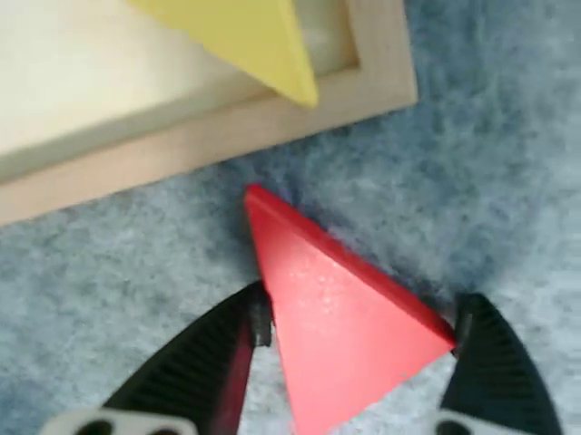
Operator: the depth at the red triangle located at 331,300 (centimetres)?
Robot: 10.3 centimetres
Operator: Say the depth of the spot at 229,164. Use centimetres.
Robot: 9.1 centimetres
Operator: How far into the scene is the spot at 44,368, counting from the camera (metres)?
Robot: 0.136 metres
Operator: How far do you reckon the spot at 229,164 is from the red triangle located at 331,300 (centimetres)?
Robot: 4.2 centimetres
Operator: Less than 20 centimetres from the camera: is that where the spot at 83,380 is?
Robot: Yes
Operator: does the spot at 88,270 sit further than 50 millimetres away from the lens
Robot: Yes
